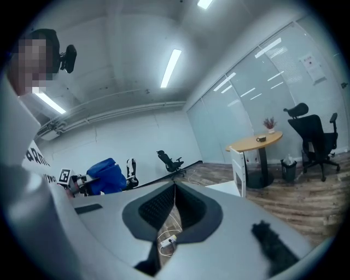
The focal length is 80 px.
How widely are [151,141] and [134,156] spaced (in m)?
0.810

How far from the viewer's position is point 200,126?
3073mm

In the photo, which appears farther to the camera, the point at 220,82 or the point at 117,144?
the point at 117,144

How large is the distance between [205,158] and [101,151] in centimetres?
410.1

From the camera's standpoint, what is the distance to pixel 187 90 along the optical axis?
3028 millimetres

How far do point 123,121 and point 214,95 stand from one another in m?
3.362

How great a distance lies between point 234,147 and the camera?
114.0 cm

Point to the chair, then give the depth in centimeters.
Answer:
(238,167), 58.9 centimeters

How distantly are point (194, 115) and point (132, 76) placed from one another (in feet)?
8.859

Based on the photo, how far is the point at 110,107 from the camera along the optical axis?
2.690m

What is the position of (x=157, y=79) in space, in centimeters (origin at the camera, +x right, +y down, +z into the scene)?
(-73.9, -234.9, 270.9)

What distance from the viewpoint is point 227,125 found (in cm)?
205.3

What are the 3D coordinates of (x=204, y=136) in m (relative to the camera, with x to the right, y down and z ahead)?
(1.076, -0.150, 3.021)

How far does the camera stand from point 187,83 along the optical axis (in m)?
2.891

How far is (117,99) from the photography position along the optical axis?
2522mm

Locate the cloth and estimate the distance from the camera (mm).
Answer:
(107, 177), 238 mm

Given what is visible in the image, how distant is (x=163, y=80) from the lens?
1976 millimetres

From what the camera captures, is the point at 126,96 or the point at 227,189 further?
the point at 126,96

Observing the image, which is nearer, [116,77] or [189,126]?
[116,77]
